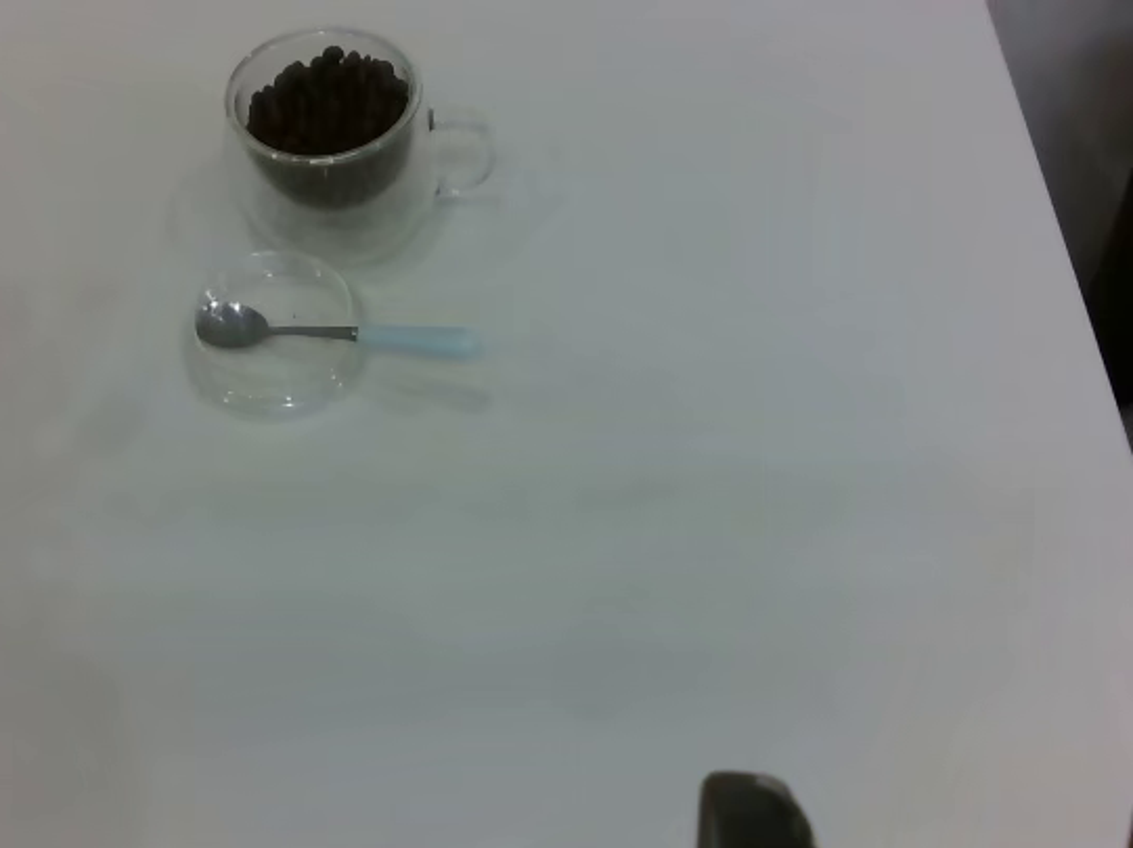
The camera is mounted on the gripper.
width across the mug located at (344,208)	11.1 cm
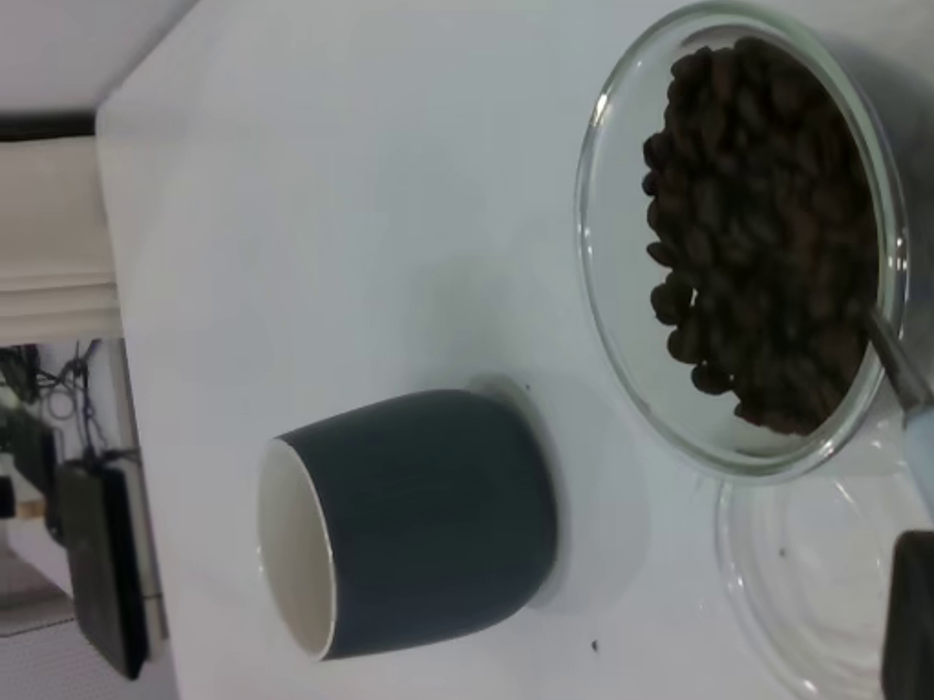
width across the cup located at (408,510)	11.1 cm
